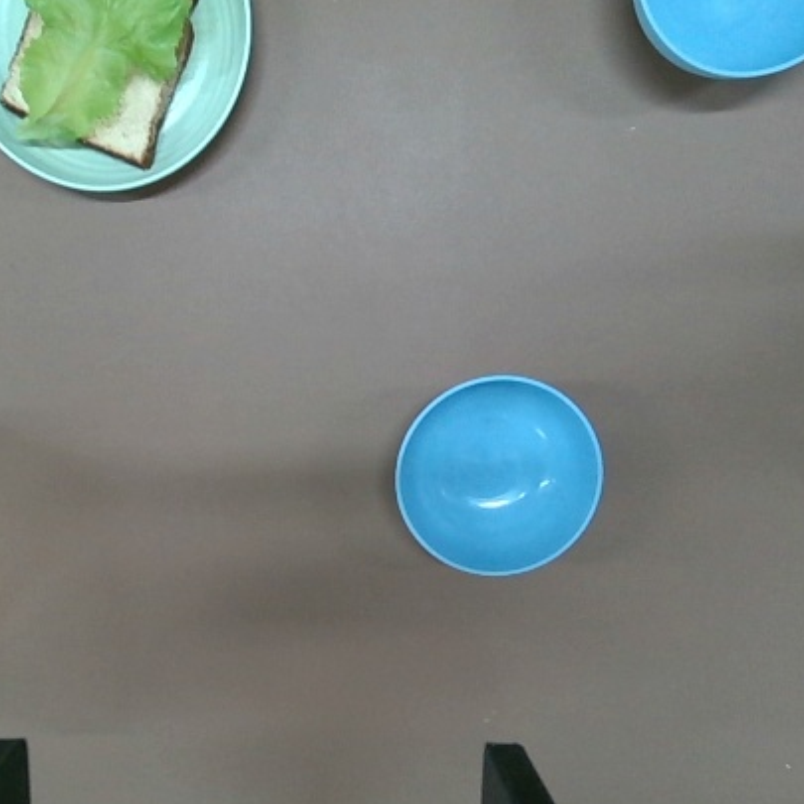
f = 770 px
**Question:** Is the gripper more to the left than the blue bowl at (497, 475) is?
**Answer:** yes

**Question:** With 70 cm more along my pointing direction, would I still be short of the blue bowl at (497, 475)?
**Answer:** no

